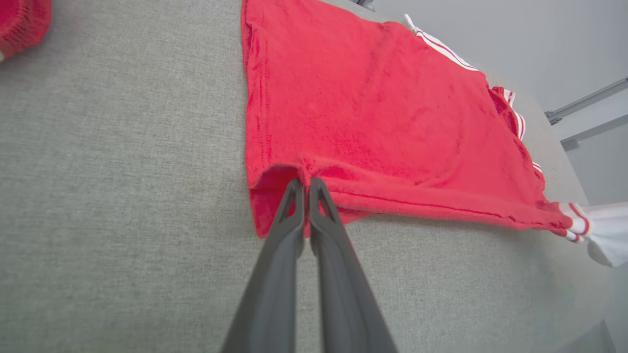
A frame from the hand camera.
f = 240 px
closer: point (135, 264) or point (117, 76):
point (135, 264)
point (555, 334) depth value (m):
0.265
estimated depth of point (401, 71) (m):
0.288
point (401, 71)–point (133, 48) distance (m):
0.268
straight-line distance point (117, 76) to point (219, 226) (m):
0.127
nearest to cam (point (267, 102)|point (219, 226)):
point (219, 226)
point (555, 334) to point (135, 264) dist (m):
0.432
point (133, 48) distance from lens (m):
0.174
